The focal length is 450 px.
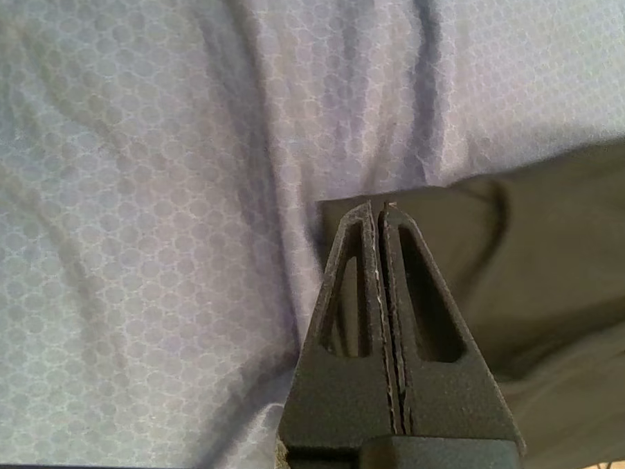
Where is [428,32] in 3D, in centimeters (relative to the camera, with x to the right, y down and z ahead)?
(5.4, -9.3, 20.6)

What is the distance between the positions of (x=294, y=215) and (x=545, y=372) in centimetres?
15.8

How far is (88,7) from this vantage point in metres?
0.170

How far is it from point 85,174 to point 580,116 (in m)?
0.255

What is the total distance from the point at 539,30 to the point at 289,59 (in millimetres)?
146

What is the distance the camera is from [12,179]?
0.166 m

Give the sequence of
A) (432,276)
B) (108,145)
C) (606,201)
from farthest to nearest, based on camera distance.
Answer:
(606,201) → (108,145) → (432,276)

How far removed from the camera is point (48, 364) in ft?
0.573

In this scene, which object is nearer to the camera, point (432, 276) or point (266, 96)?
point (432, 276)

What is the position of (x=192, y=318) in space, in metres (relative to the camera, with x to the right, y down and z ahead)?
(-0.048, 0.033, 0.182)

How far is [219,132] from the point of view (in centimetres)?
18.0

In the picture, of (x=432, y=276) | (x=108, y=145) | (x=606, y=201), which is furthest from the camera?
(x=606, y=201)

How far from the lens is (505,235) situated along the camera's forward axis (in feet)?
0.703

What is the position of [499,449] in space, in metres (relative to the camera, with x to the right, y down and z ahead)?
(0.027, 0.031, 0.063)

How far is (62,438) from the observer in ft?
0.585

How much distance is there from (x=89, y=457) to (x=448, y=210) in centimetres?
18.4

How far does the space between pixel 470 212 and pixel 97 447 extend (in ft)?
0.617

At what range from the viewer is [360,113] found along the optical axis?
18.9cm

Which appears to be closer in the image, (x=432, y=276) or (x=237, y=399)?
(x=432, y=276)

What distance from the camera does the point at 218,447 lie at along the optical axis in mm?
189

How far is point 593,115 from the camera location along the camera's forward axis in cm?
25.4

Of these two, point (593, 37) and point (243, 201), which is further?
point (593, 37)

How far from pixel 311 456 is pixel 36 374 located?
149 mm
